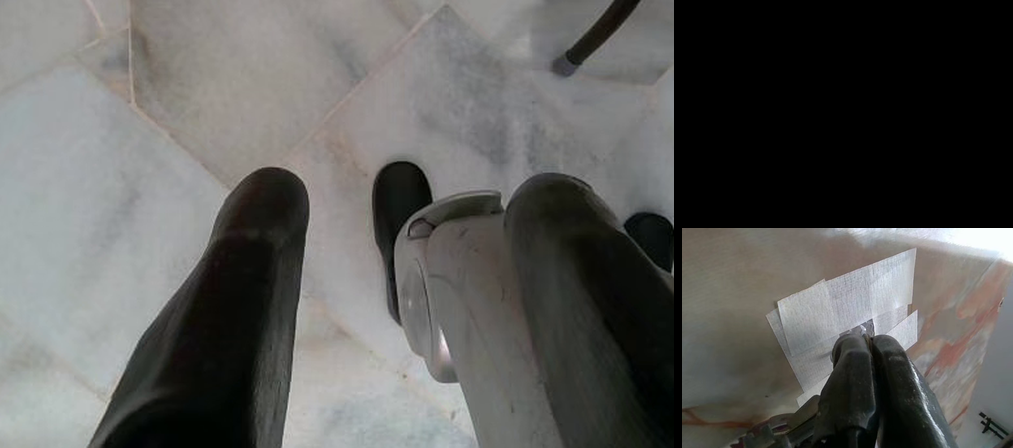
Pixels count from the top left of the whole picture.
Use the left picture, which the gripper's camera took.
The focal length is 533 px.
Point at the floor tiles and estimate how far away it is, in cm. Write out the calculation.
Location: (208, 43)
Edge pixels: (131, 51), (390, 51)
Size in the image = 390 - 131 = 259 px
True size ≈ 30.6 cm
Distance from the camera = focal length × true size / size in the image = 533 × 30.6 / 259 = 63.0 cm
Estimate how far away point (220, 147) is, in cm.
63.1
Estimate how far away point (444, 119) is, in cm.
64.1
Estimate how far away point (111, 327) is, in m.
0.64
